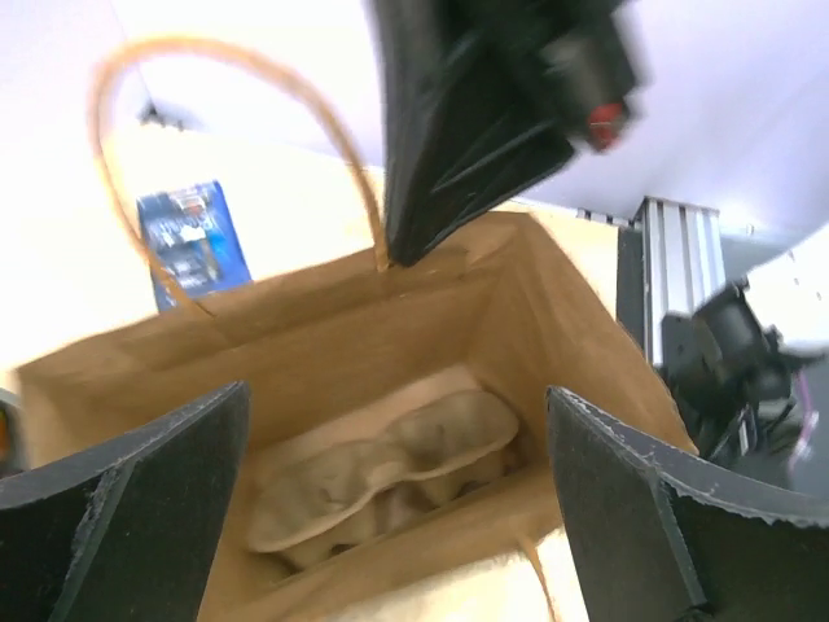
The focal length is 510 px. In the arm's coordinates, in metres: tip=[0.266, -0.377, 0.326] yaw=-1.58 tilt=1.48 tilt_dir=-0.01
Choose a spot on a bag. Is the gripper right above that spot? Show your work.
Bag: pixel (346, 344)
Spot straight below the gripper: (392, 582)
Offset right in the image ≈ -0.027 m
Offset up in the image ≈ 0.080 m
Image right, in the arm's axes = (cos(yaw), sin(yaw)) = (cos(-1.58), sin(-1.58)) = (-0.009, -1.000)
Image up, in the arm's axes = (-sin(yaw), cos(yaw)) = (1.000, -0.009)
Move = offset right × image right + offset up × image up = -0.027 × (-0.009, -1.000) + 0.080 × (1.000, -0.009) = (0.080, 0.026) m
Target = tip + move = (0.266, -0.377) + (0.080, 0.026) = (0.346, -0.351) m
Length of the move = √(0.080² + 0.026²) = 0.084 m
Lined up (within 0.02 m)? 0.084 ≥ 0.02, so no
